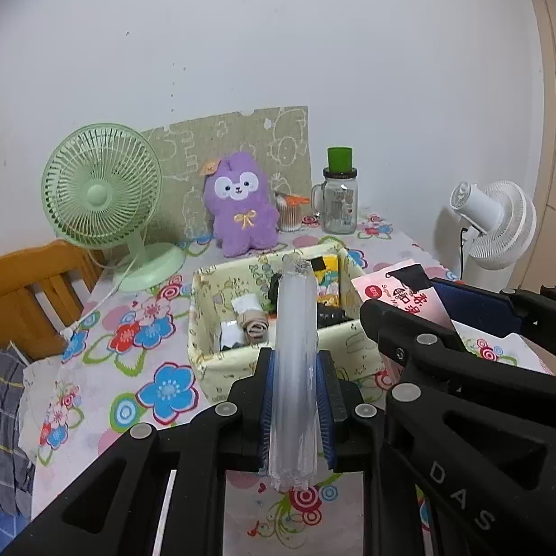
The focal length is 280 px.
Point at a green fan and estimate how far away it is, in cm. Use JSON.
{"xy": [101, 179], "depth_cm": 32.5}
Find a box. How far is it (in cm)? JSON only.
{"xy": [355, 354], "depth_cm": 26.2}
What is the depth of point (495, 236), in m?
0.635
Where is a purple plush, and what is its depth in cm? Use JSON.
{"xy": [237, 191], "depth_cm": 52.8}
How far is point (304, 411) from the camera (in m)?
0.096
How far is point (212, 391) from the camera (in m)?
0.238
